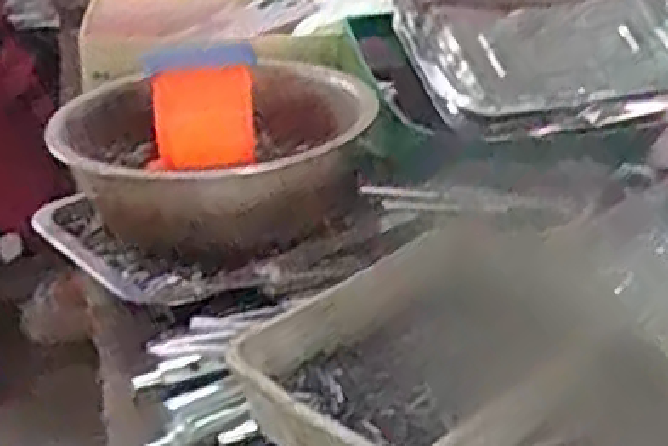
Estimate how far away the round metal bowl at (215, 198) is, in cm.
68.6
